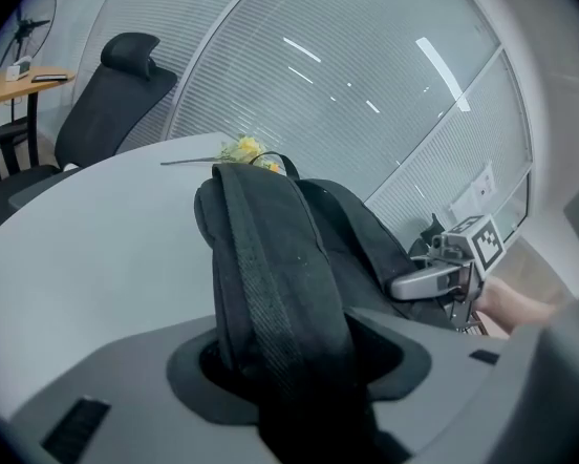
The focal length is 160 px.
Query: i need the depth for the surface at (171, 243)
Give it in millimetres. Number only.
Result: 187
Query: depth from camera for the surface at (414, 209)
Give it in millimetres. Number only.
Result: 812
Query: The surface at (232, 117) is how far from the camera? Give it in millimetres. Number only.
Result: 614
